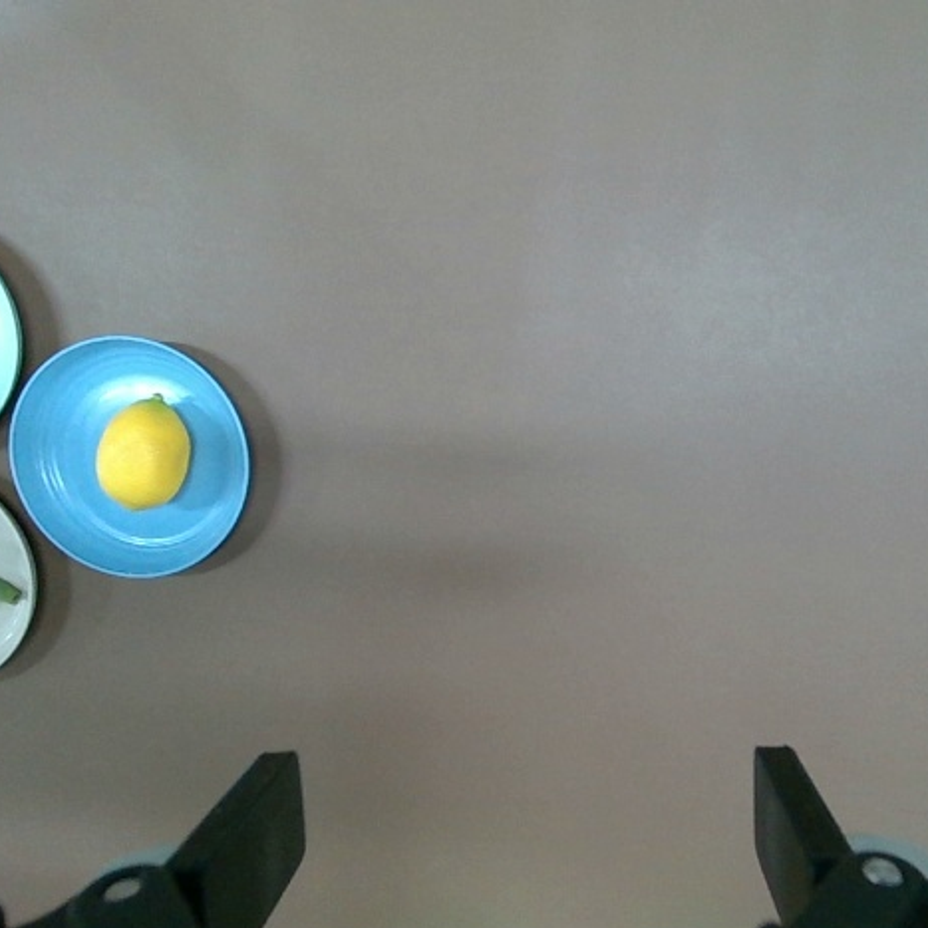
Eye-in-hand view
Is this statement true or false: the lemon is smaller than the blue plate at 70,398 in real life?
true
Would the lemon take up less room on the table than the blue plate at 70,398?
yes
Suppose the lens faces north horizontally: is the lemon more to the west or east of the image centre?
west
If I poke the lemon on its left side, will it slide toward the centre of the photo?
yes
